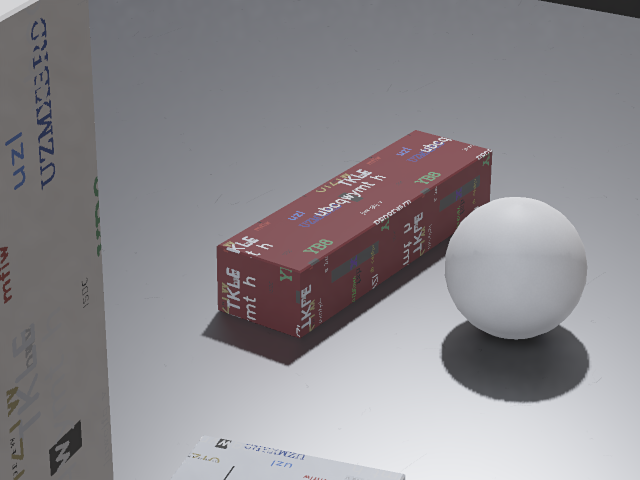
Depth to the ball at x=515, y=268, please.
The depth is 81.2cm.
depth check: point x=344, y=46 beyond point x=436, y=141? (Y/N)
Y
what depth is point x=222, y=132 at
Roughly 107.9cm from the viewpoint.
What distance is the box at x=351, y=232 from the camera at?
About 87.2cm.
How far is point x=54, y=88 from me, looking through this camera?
It's 44.4cm away.
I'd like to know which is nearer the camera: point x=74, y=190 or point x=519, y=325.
It's point x=74, y=190.
